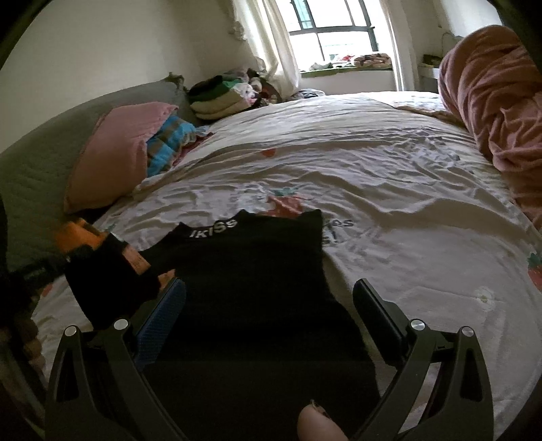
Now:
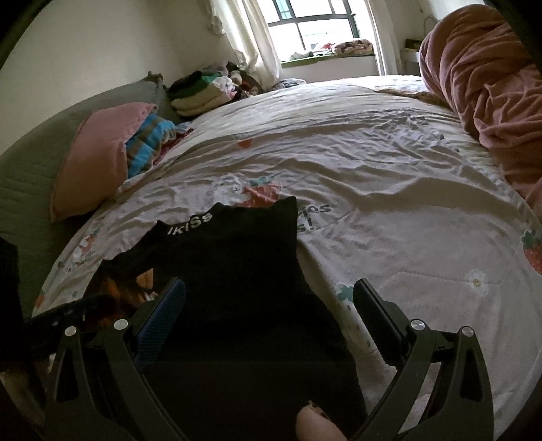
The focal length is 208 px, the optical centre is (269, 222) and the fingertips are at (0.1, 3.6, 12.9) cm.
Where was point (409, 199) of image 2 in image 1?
[427, 218]
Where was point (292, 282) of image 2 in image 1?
[318, 291]
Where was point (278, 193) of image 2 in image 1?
[303, 205]
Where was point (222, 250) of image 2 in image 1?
[247, 256]
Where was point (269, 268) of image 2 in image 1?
[295, 277]
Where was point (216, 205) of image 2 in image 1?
[241, 212]
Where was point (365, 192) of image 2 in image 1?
[386, 210]
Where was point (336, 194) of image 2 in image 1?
[359, 210]
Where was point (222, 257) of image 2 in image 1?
[247, 263]
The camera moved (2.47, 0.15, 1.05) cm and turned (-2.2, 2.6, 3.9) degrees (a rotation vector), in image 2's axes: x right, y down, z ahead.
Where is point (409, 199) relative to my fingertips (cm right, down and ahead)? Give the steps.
Same point in image 1: (427, 218)
Lens distortion: too large to triangulate
Depth by eye ≈ 24.2 cm
Right of the camera ≈ 19.6 cm
Down from the camera ≈ -3.2 cm
Offset = (right, down, depth) - fingertips = (19.6, -3.2, 24.2) - (0.1, 3.6, 12.9) = (19.5, -6.8, 11.3) cm
Would the fingertips close on that exact spot? no
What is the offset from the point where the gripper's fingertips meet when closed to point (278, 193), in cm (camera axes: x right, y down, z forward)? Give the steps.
Same point in image 1: (303, 205)
Lens distortion: small
With the camera's turn undone = (303, 205) rotated by (2.2, -2.6, -3.9) degrees = (292, 195)
Parallax in x = 292 - 278 = 14 px
Pixels from centre = 292 - 269 = 23 px
Depth = (focal length * move right - pixels from centre * move ahead) / parallax = (208 * 2.47 - 23 * 1.05) / 14 = (513.76 - 24.15) / 14 = 489.61 / 14 = 35.0 cm
Right of the camera = (x - centre x) * depth / focal length = (278 - 269) * 35.0 / 208 = 1.5 cm
Down from the camera = (y - centre y) * depth / focal length = (193 - 222) * 35.0 / 208 = -4.9 cm
Offset = (right, down, depth) - fingertips = (1.5, -4.9, 35.0) - (0.1, 3.6, 12.9) = (1.4, -8.5, 22.1) cm
Would the fingertips close on that exact spot? no
